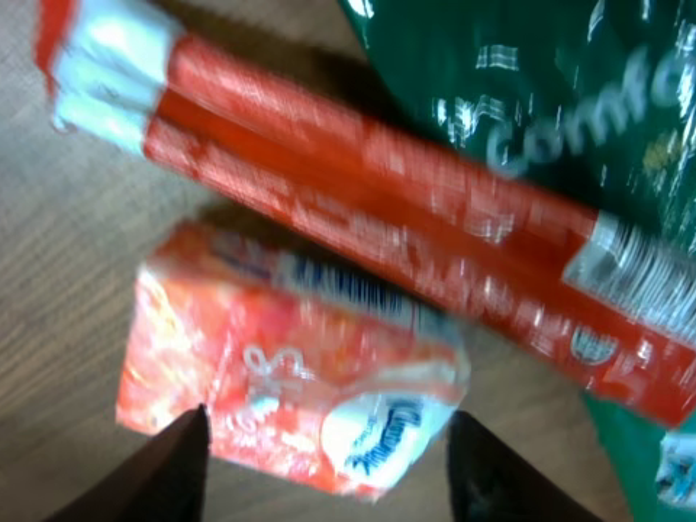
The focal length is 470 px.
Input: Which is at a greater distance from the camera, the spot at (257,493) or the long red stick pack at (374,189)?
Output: The spot at (257,493).
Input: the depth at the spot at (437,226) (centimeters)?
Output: 9.0 centimeters.
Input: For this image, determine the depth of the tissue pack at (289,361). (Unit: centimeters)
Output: 10.3 centimeters.
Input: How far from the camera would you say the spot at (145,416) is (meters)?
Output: 0.114 meters.
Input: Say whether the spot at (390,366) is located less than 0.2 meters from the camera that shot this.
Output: Yep.
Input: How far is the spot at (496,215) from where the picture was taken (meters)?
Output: 0.088 meters.
